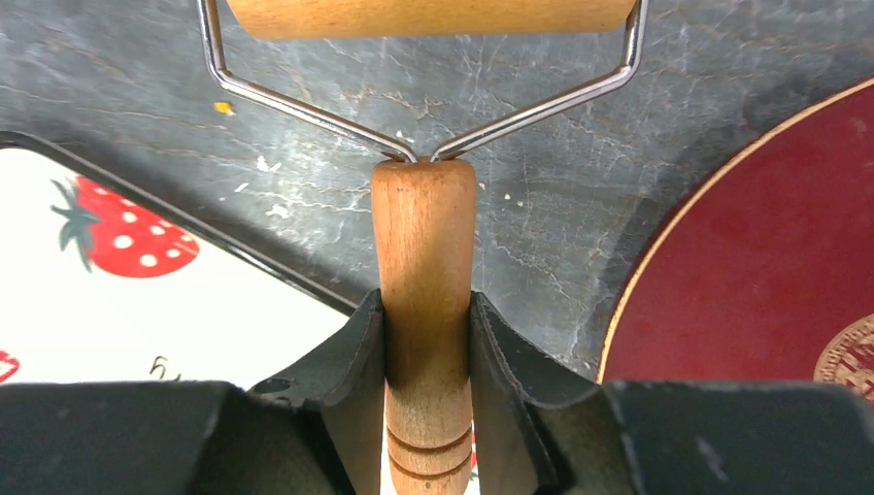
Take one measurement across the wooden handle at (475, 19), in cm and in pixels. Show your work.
True span ≈ 9.3 cm
Edges: (237, 19), (624, 19)
Apparent span = 624 - 237 = 387 px
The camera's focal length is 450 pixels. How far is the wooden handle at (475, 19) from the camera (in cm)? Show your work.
Depth = focal length · true span / apparent span = 450 · 9.3 / 387 = 10.8 cm
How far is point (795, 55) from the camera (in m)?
0.192
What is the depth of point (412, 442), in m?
0.133
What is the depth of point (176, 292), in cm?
24.7
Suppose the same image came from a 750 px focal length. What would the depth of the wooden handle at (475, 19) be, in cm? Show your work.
Depth = focal length · true span / apparent span = 750 · 9.3 / 387 = 18.0 cm
